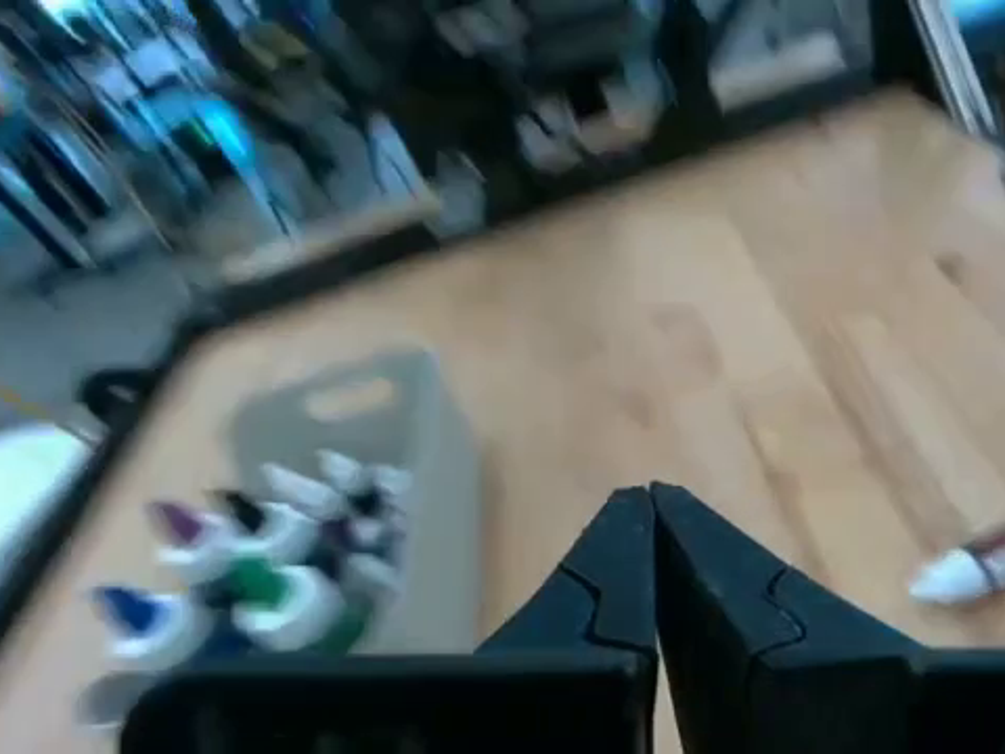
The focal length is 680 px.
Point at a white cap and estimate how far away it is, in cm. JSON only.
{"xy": [953, 577], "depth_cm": 25.4}
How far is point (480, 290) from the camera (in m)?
0.58
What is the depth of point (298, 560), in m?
0.28
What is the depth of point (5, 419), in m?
2.75
